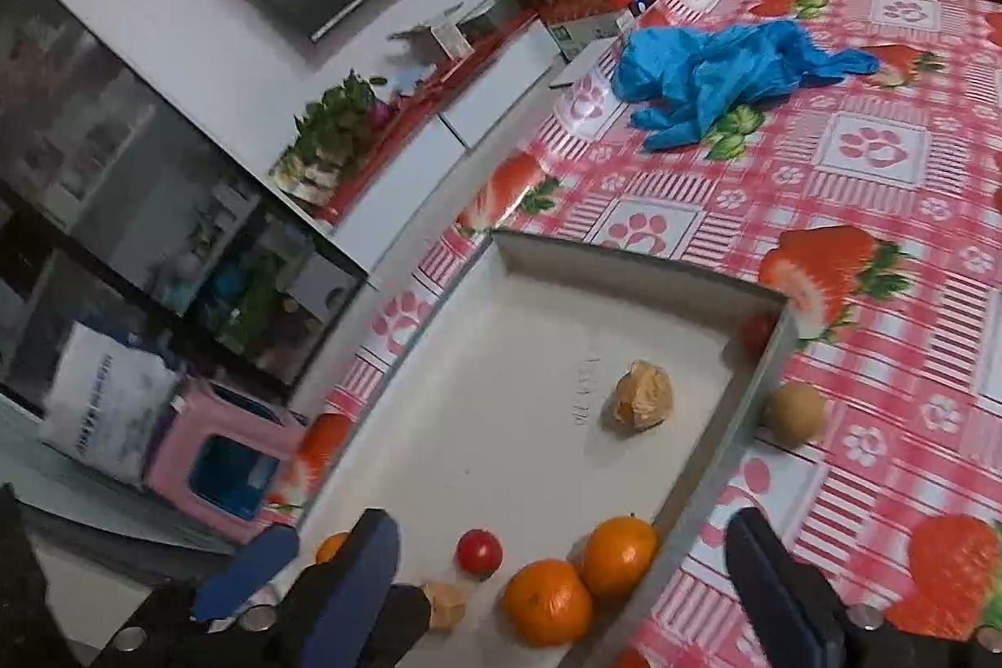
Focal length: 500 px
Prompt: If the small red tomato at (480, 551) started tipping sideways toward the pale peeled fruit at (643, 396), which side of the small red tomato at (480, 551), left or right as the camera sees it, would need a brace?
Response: Right

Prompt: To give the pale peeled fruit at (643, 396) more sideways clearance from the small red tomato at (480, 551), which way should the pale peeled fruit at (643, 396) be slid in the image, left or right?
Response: Right

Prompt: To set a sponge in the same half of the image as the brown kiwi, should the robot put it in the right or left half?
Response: Right

